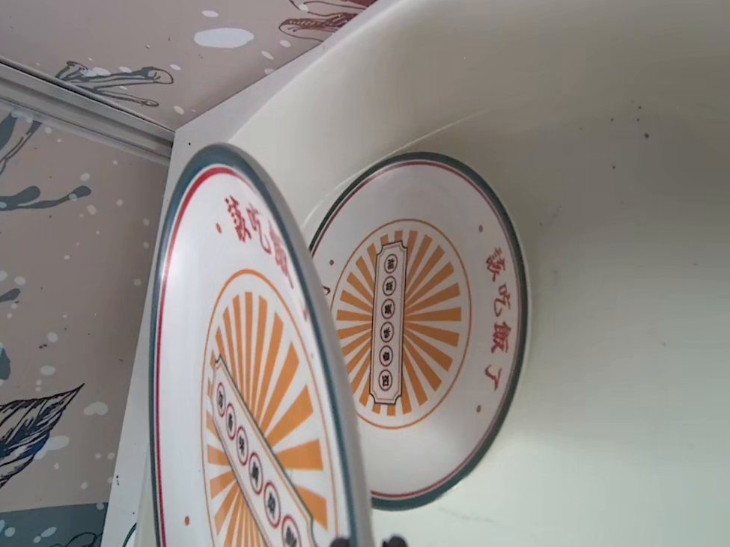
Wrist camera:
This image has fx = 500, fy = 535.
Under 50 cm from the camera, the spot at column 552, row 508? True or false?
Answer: true
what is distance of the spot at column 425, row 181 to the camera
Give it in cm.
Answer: 27.3
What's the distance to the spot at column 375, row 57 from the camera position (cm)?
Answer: 23.0
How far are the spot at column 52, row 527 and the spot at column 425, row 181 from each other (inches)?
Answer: 25.4
